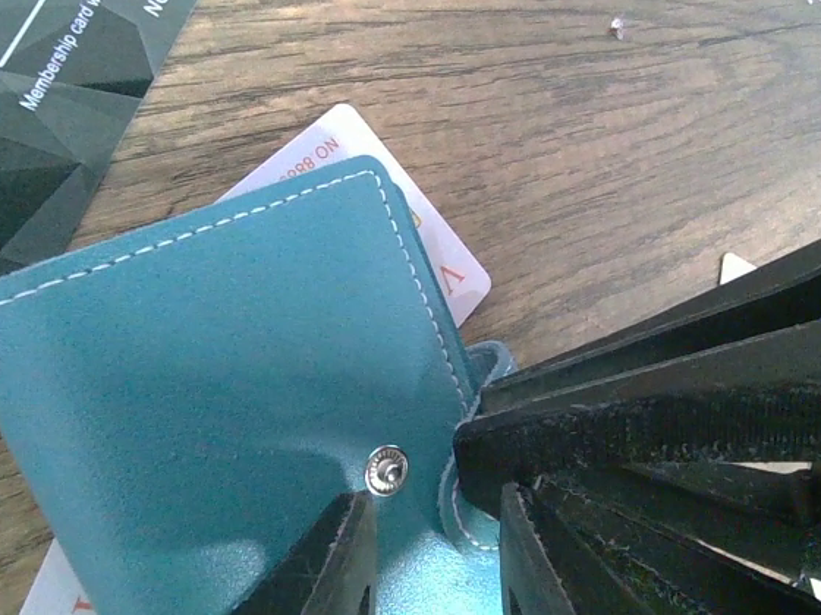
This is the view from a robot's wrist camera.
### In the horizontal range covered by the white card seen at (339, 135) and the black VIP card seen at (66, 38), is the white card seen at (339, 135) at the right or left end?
right

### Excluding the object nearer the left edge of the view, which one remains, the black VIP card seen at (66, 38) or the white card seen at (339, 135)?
the white card

